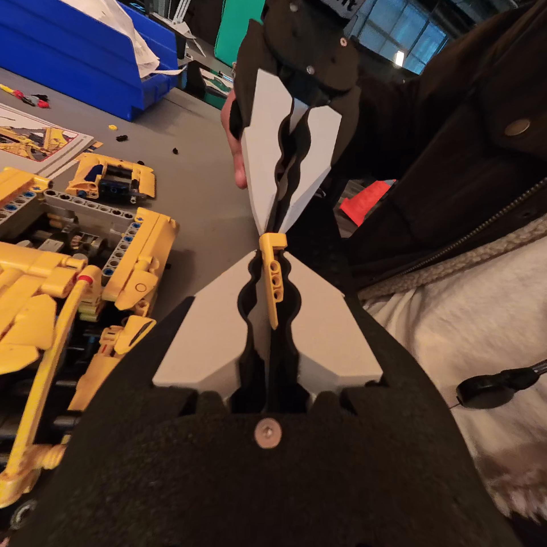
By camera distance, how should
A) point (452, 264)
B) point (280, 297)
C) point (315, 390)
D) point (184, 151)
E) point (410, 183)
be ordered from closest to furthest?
1. point (315, 390)
2. point (280, 297)
3. point (452, 264)
4. point (410, 183)
5. point (184, 151)

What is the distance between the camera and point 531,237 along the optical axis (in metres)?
0.165

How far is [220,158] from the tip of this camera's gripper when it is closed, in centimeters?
32.9

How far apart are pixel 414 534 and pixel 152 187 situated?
31.8 cm

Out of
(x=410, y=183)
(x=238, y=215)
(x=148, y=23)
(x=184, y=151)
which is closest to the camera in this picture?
(x=410, y=183)

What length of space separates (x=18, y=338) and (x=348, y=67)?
0.787 feet

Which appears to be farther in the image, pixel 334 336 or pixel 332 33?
pixel 332 33

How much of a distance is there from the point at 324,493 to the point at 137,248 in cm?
16.4

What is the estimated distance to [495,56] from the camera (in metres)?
0.226

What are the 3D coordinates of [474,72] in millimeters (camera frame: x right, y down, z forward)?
(220, -220, 251)

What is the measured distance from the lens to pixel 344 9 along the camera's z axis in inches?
6.02

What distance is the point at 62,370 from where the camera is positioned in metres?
0.107

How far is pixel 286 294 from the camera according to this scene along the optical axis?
111 mm

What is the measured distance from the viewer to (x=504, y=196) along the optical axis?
0.630 feet

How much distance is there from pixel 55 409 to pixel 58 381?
1.1cm

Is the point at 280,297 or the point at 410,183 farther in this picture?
the point at 410,183

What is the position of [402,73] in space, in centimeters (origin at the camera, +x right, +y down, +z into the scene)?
(51.0, -78.8, 90.6)

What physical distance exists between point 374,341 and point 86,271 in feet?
0.433

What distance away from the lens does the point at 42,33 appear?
0.906ft

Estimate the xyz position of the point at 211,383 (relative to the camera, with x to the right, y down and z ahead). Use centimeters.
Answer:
(-1.7, 3.1, 6.4)

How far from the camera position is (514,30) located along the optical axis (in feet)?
0.706

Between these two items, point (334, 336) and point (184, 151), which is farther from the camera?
point (184, 151)

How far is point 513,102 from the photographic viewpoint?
19.7 centimetres

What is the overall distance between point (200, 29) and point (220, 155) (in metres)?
1.601

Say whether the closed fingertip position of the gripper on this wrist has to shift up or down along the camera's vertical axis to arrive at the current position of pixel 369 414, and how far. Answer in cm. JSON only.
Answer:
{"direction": "down", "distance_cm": 4.9}

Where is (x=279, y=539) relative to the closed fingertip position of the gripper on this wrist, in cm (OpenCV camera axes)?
(0.1, 5.7, -11.6)

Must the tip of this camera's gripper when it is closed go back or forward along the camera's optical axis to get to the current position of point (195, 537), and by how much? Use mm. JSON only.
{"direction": "back", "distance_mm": 115}
